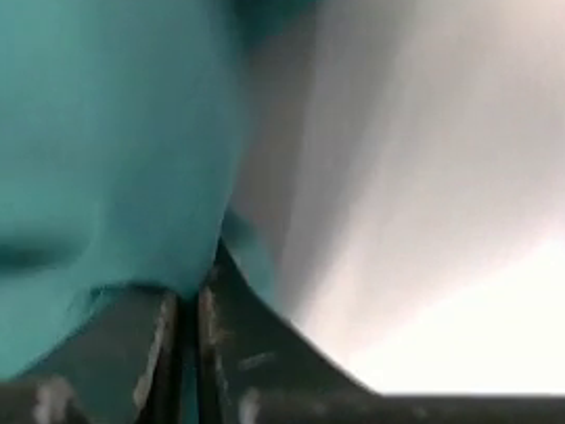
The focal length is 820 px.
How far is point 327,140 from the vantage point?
0.31 m

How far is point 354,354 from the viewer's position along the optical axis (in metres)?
0.31

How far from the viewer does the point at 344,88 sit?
30.6 centimetres

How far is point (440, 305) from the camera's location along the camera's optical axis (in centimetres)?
28.8

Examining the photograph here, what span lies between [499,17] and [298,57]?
75 millimetres

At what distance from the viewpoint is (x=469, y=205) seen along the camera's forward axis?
283mm

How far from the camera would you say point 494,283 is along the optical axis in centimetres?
27.8

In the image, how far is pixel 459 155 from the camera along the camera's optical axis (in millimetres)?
285

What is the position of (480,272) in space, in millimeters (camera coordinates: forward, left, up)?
(281, -64, -19)

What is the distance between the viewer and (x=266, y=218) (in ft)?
1.06

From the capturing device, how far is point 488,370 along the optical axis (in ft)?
0.92

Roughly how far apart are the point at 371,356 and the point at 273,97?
10.4 centimetres

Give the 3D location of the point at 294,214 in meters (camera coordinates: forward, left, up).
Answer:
(0.319, -0.004, 0.000)

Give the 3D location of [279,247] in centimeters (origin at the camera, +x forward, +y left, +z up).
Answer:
(32.3, 0.2, -1.3)
